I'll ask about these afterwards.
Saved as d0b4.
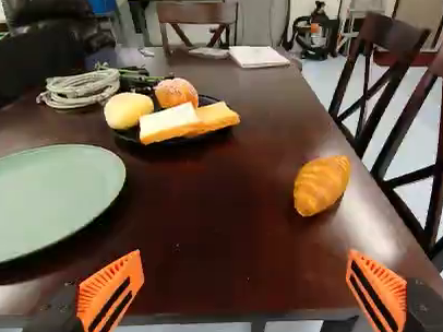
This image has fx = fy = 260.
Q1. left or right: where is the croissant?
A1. right

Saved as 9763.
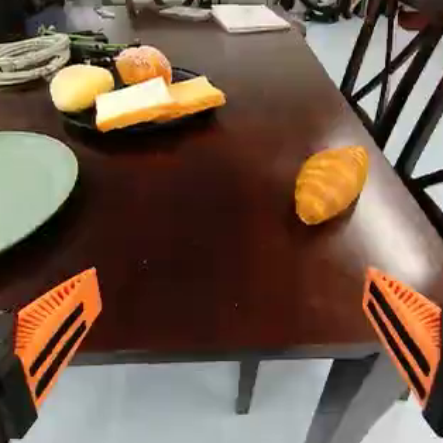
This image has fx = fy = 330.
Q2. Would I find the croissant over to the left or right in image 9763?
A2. right

